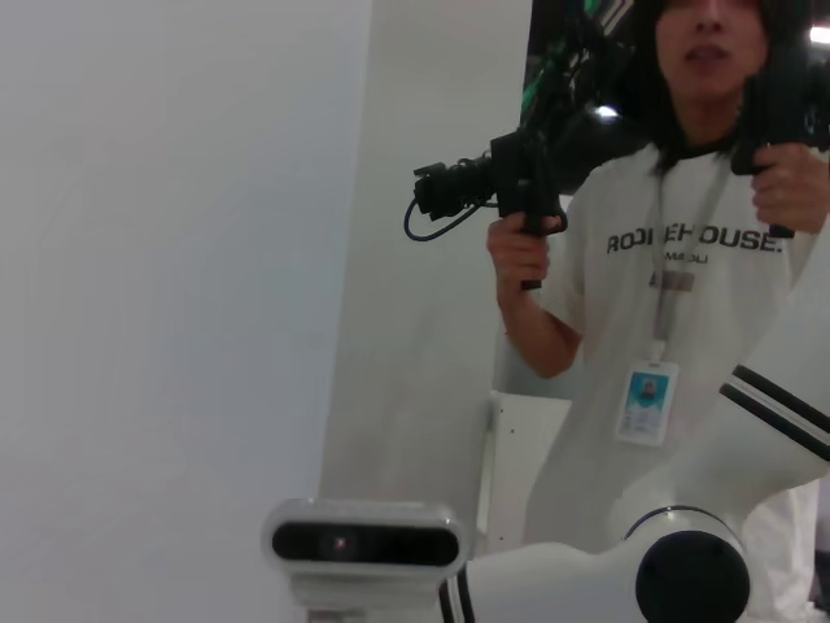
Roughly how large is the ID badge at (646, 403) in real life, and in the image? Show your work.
Actual size ~ 10.3 cm
Edge pixels: (638, 445), (655, 362)
Size in the image = sqrt((655 - 638)**2 + (445 - 362)**2) = 85 px
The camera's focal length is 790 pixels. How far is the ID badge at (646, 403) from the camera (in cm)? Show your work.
Distance = focal length * actual size / size in the image = 790 * 10.3 / 85 = 95.7 cm
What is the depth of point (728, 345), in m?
0.941
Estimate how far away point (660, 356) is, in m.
0.975
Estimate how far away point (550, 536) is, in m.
1.047
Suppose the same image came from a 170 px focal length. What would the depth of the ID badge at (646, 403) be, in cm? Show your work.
Distance = focal length * actual size / size in the image = 170 * 10.3 / 85 = 20.6 cm
